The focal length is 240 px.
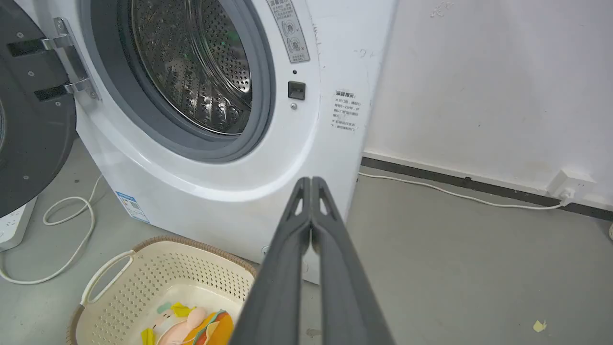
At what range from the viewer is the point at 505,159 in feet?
2.464

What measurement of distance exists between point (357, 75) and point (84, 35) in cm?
43.8

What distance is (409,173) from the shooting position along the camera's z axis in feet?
2.938

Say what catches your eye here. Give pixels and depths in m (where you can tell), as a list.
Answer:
- basket (158, 242): 0.496 m
- socket (570, 185)
- power strip (12, 225)
- plush laundry (191, 326): 0.434 m
- white cable (93, 222)

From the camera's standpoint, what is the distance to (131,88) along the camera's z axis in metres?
0.433

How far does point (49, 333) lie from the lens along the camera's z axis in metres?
0.477

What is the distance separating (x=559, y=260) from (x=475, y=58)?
0.632m

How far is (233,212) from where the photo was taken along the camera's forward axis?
477 millimetres

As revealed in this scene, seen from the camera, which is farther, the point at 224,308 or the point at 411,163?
the point at 411,163

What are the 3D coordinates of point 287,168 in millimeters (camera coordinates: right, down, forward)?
(-28, -2, 380)

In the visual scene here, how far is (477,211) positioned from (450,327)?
42.0cm

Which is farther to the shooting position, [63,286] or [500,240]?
[500,240]

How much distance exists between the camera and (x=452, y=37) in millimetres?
622

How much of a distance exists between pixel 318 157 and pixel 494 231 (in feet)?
2.378

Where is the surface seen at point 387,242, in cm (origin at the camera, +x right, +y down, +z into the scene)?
(24.4, 21.4, 68.5)

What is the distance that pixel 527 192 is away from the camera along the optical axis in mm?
772

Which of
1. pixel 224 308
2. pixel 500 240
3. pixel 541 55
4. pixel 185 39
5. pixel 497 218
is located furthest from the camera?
pixel 497 218

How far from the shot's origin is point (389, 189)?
85.2 centimetres
